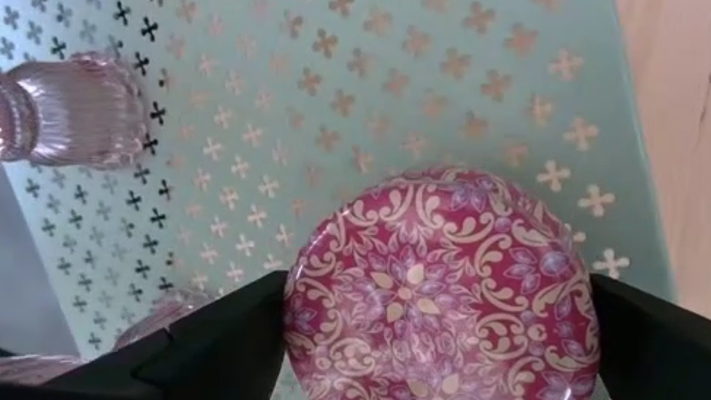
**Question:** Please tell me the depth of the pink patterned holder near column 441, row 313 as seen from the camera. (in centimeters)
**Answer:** 8.7 cm

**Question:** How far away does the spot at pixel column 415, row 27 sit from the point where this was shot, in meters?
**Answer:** 0.124 m

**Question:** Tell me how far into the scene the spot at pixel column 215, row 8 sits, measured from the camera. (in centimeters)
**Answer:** 14.6 cm

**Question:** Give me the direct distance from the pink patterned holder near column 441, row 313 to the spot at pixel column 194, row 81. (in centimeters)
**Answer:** 11.2 cm

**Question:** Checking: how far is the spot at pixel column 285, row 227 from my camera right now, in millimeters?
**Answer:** 155 mm

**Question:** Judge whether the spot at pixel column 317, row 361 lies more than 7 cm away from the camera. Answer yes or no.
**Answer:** yes

